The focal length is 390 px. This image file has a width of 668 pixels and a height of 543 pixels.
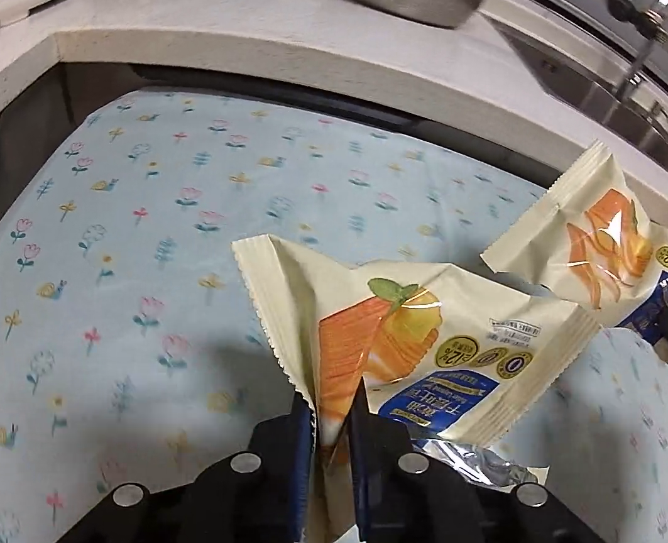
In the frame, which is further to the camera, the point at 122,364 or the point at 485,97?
the point at 485,97

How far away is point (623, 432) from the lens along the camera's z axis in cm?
21.7

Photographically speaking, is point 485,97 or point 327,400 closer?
point 327,400

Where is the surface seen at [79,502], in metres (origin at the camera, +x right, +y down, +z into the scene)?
(-0.125, 0.111, 0.134)

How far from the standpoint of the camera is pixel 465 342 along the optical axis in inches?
4.68

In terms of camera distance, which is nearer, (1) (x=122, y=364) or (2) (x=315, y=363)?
(2) (x=315, y=363)

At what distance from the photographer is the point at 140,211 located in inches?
9.70

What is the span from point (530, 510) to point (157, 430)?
0.560 ft

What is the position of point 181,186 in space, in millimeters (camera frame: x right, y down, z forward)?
(-113, -64, 267)

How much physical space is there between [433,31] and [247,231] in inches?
15.04

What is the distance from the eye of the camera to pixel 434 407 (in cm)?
13.1

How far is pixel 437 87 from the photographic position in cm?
31.5

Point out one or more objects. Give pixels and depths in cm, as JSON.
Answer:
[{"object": "pale blue flowered tablecloth", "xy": [88, 321], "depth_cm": 19.2}, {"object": "speckled white countertop", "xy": [215, 49], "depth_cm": 30.0}]

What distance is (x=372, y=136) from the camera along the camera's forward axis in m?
0.351

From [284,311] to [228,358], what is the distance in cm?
10.5

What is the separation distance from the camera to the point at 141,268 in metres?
0.219

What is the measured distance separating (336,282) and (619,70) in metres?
1.081

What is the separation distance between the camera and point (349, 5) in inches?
16.36
